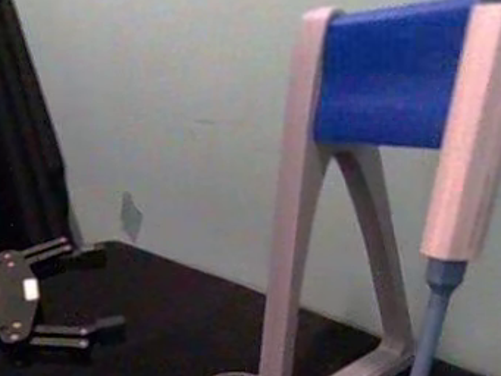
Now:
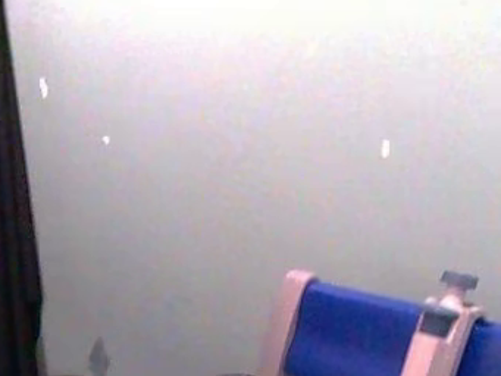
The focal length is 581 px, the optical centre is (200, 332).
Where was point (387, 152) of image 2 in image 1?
out of view
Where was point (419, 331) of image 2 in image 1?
[480, 2]
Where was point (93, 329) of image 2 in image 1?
[118, 184]
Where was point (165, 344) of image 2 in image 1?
[193, 179]
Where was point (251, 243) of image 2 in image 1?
[268, 25]
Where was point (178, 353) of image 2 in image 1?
[208, 185]
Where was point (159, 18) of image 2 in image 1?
out of view
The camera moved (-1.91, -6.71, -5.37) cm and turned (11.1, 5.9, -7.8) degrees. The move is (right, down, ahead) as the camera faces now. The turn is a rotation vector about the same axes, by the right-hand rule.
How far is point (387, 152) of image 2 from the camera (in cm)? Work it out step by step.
Match in image 1: out of view, so can't triangulate
Depth ~ 46.3 cm
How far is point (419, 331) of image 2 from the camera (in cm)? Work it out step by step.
Match in image 1: (480, 2)
Lens distortion: small
Corrected for the turn = (480, 2) rotated by (-11.1, -5.9, 7.8) degrees = (421, 179)
Disparity in y = 179 - 331 = -152 px
Pixels from centre = 179 - 332 = -153 px
Depth = (focal length * move down - pixels from centre * move ahead) / disparity = (581 * (-6.71) - (-153) * (-5.37)) / (-152) = (-3898.51 - 821.61) / (-152) = -4720.12 / (-152) = 31.1 cm
